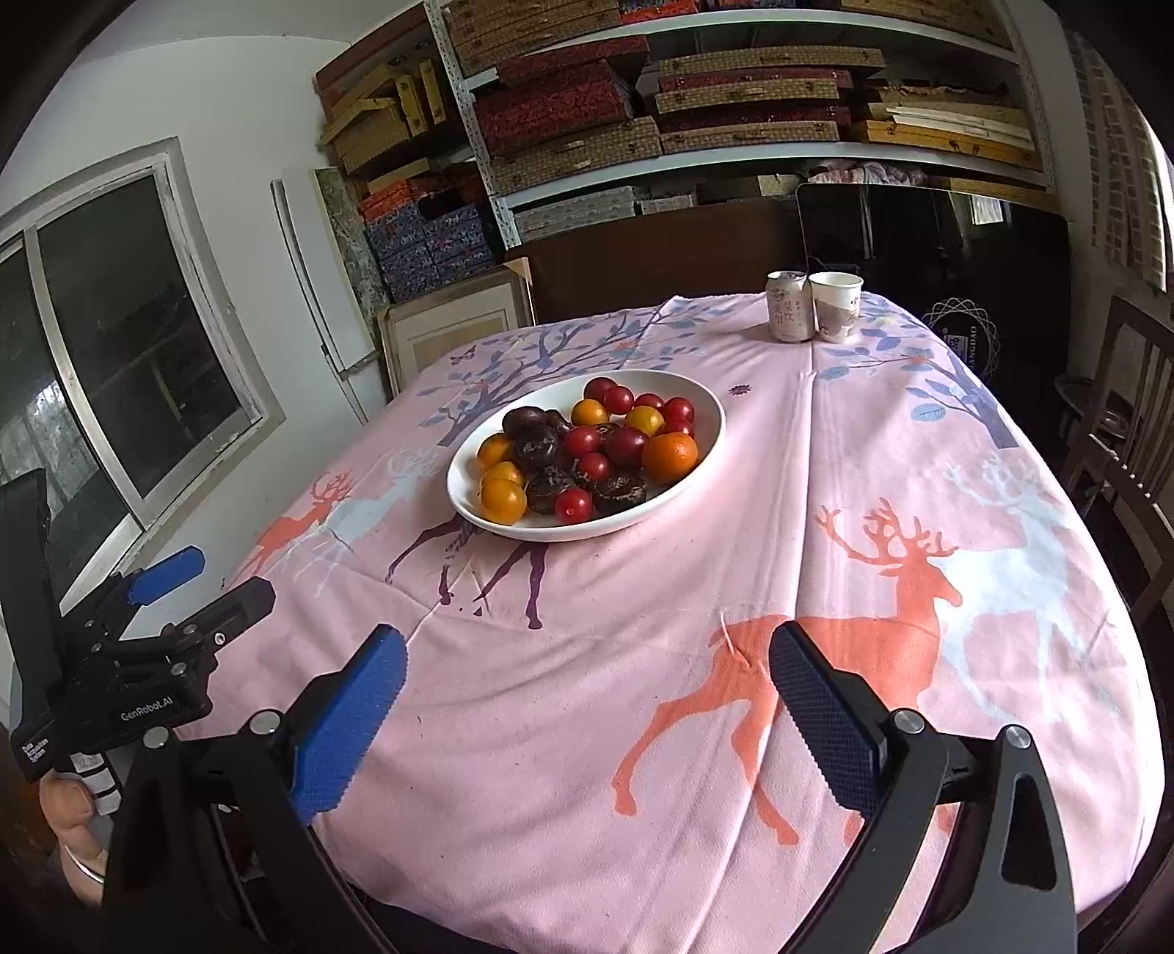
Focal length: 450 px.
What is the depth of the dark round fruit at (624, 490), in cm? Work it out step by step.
Actual size ≈ 4.1 cm
Edges: (593, 501), (646, 483)
Size in pixels = √((646 − 593)² + (501 − 483)²) = 56 px
Depth = focal length × actual size ÷ size in pixels = 450 × 4.1 ÷ 56 = 32.9 cm
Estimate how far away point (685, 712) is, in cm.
21.4
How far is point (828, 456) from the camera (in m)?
0.340
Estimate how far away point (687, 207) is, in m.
1.104
